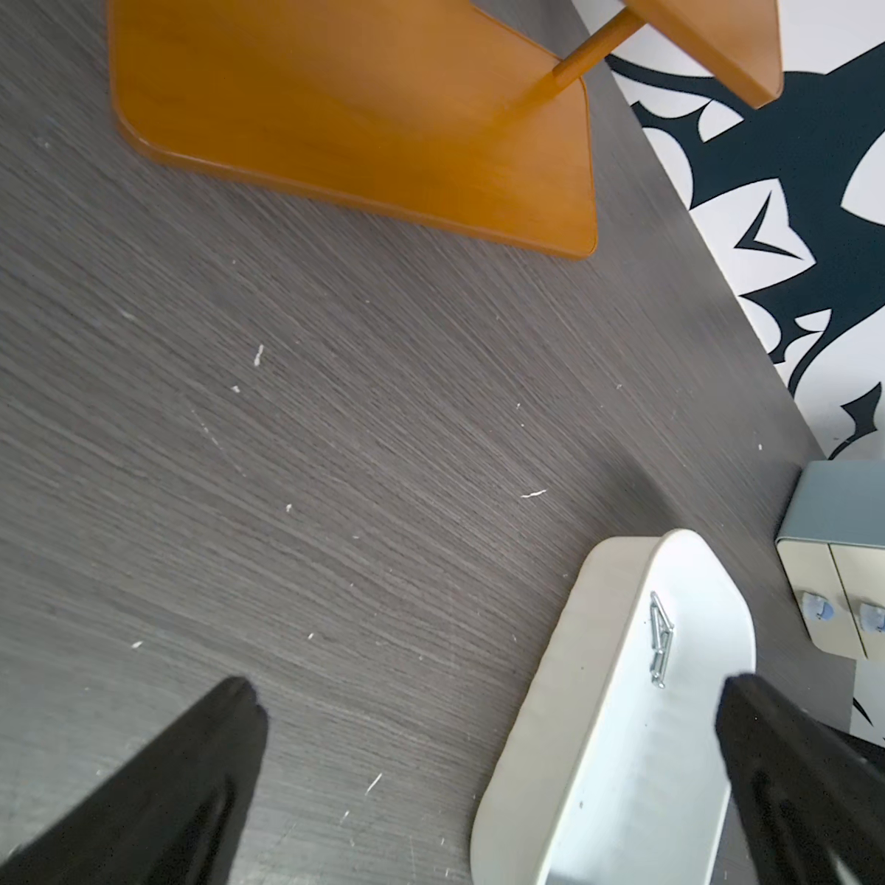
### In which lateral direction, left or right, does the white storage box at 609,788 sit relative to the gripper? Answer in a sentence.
Compared with the jaws, the white storage box at 609,788 is off to the right.

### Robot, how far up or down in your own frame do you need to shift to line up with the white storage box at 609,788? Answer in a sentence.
In the end effector frame, the vertical misalignment between the approach axis and the white storage box at 609,788 is 28.8 centimetres down.

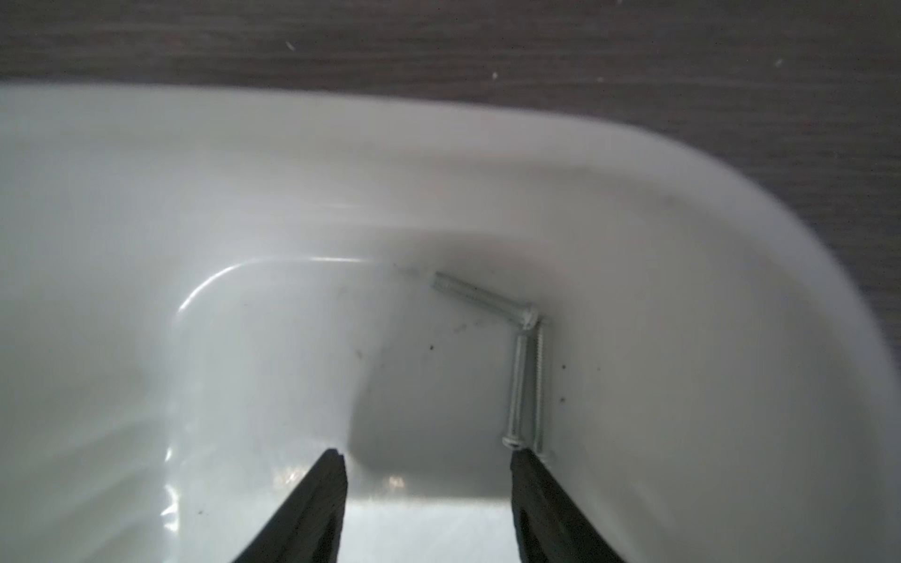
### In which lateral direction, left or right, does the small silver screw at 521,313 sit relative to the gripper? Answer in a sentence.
Compared with the jaws, the small silver screw at 521,313 is off to the right.

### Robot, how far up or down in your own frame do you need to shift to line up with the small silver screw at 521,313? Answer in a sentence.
In the end effector frame, the vertical misalignment between the approach axis and the small silver screw at 521,313 is 3.4 centimetres up.

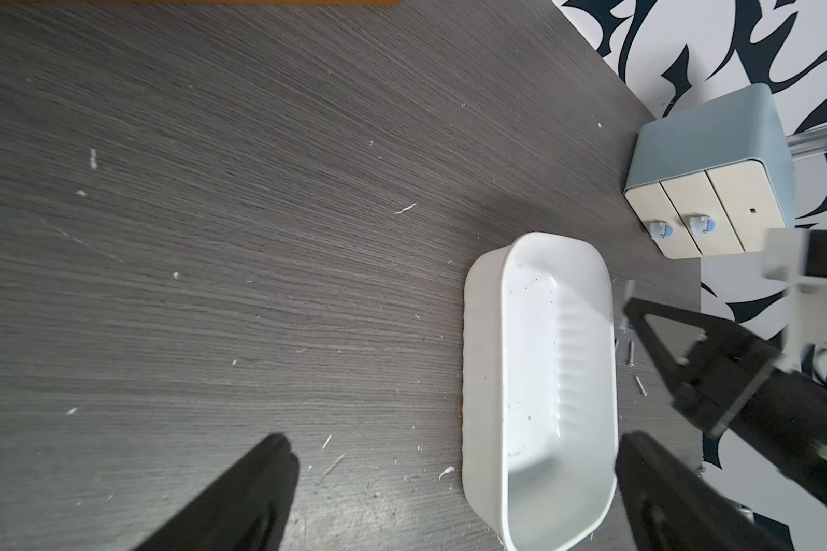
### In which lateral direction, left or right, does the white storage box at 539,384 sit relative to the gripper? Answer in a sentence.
Compared with the jaws, the white storage box at 539,384 is off to the right.

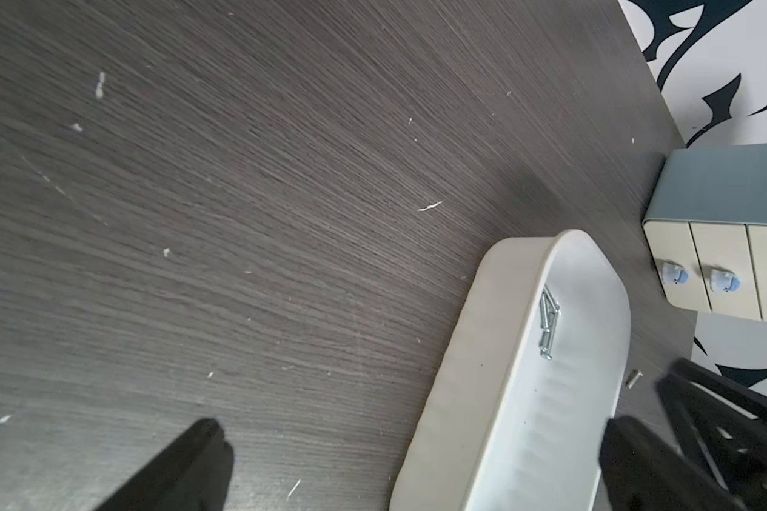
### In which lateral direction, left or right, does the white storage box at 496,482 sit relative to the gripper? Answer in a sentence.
Compared with the jaws, the white storage box at 496,482 is off to the right.

